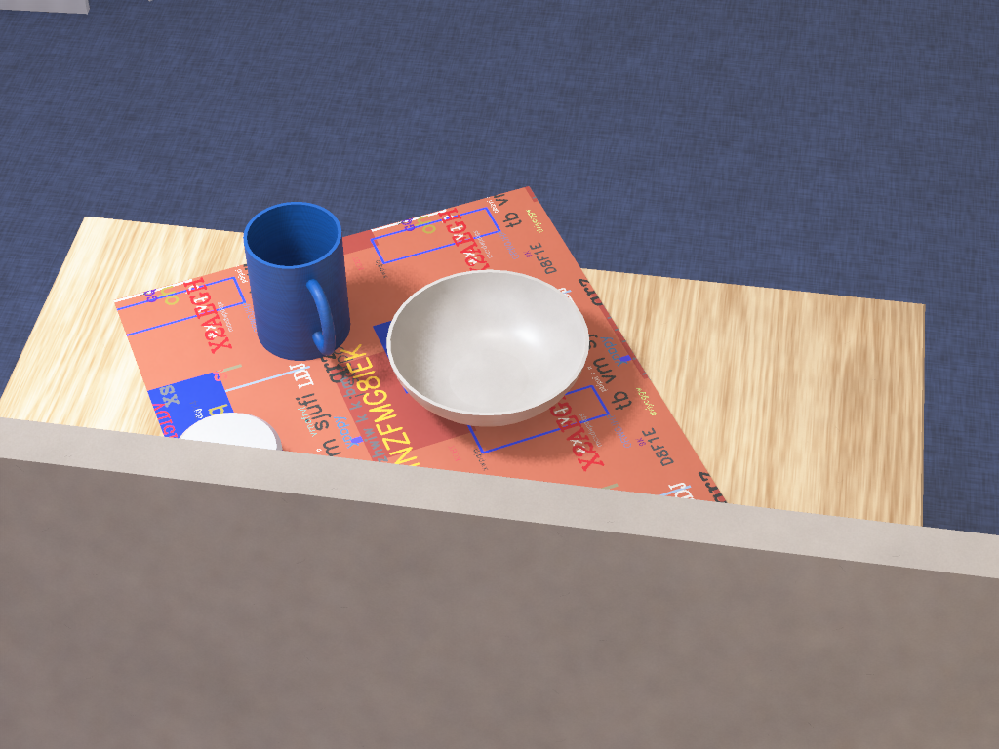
In this image, the depth of the surface at (531, 414) is roughly 5 ft.
The bowl near (488, 346) sits 5 ft from the camera.
The range from the camera to the mug near (302, 294) is 5 ft.
